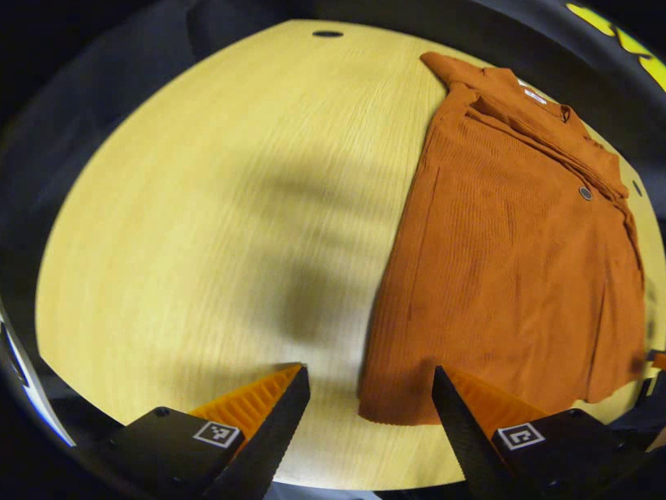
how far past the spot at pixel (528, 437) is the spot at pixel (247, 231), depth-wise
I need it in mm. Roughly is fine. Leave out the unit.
123
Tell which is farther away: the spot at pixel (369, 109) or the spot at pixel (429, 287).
spot at pixel (369, 109)
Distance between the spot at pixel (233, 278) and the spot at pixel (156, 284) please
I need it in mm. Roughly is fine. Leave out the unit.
66
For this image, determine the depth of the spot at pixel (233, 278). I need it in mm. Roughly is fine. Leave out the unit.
157
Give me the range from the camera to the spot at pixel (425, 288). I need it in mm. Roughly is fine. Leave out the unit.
148
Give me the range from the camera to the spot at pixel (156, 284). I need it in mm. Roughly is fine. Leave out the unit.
155
